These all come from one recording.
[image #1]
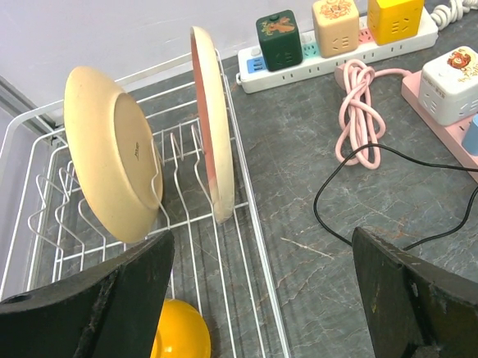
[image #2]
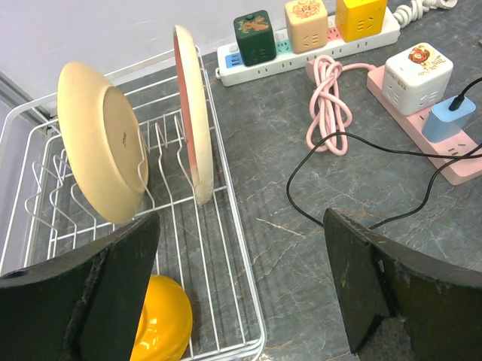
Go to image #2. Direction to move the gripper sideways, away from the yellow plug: left.
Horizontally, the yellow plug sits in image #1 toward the right.
